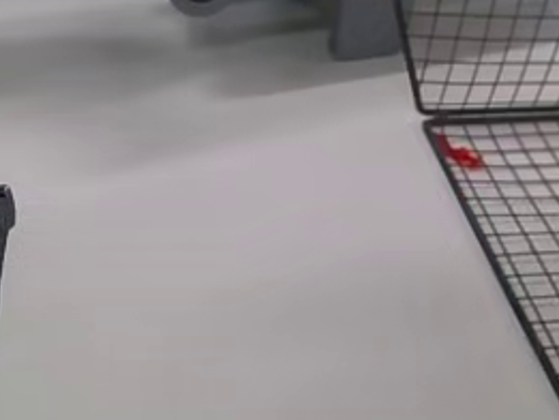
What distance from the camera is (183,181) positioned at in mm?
381

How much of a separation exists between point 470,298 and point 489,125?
0.422ft

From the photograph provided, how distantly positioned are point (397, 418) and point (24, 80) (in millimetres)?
271

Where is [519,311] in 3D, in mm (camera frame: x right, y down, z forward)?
(90, 38, 329)

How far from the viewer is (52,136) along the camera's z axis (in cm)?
40.3

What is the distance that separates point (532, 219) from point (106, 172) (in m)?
0.189

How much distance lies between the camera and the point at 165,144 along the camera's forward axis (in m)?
0.402

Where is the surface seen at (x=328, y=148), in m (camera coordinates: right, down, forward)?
(0.023, -0.030, 0.406)

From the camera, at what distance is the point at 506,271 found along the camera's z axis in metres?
0.348

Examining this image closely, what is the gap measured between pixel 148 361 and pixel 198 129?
0.148m

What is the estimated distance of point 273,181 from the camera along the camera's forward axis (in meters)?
0.385

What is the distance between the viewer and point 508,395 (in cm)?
30.0

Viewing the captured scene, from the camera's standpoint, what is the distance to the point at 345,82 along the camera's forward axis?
457mm

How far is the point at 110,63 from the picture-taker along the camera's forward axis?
45.9cm

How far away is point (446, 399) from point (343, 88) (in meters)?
0.202

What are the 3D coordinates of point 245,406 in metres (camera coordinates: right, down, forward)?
(-0.012, 0.065, 0.286)

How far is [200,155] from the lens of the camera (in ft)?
1.302

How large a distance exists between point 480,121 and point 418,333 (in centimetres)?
15.3
